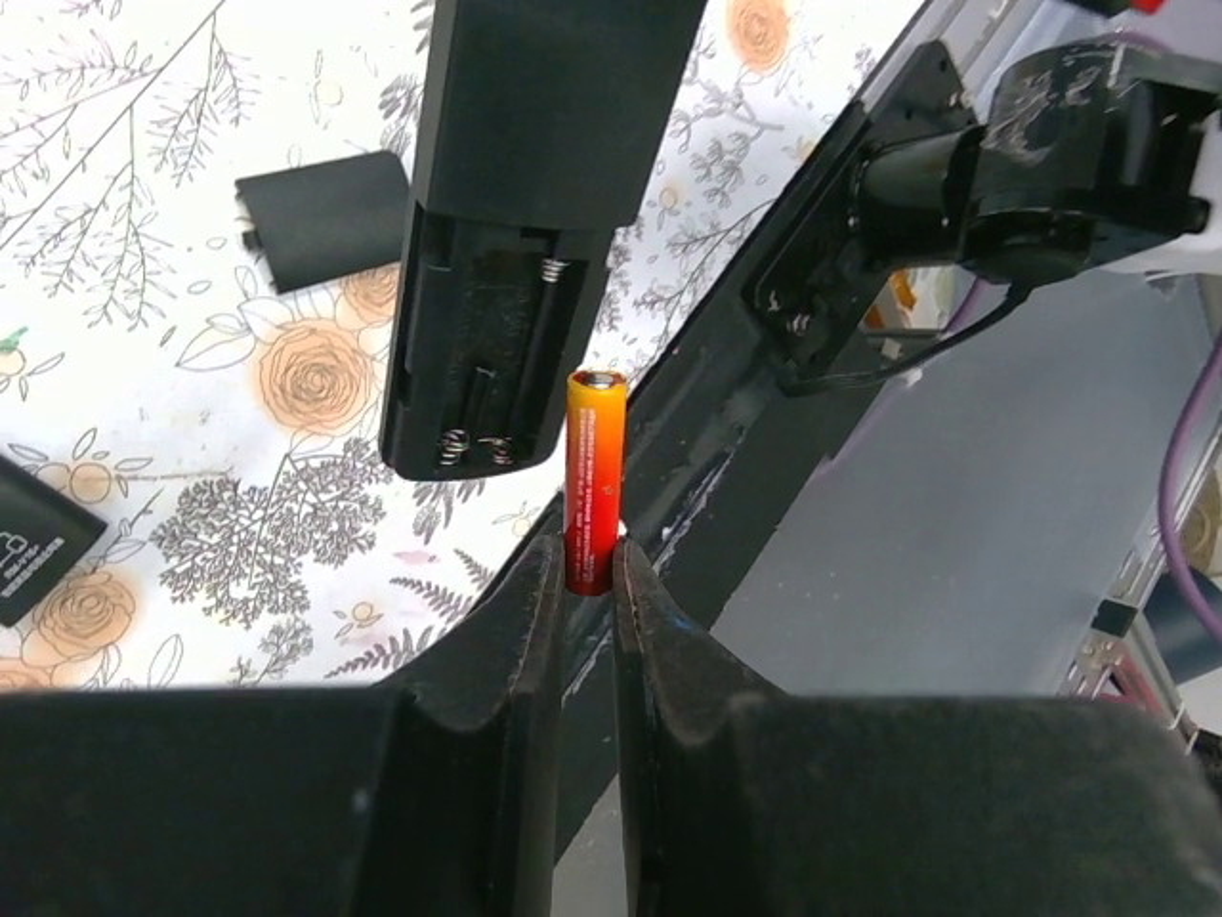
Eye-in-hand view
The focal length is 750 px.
- Whats the length of the red-orange battery
Answer in m.
- I make the red-orange battery about 0.043 m.
- Tell me how far into the scene the red-orange battery sits, measured from the camera. Answer in m.
- Depth: 0.132 m.
- In this picture, how far from the camera is the remote control in m?
- I'd estimate 0.119 m.
- What's the depth of the black back cover in this frame in m?
- Approximately 0.254 m.
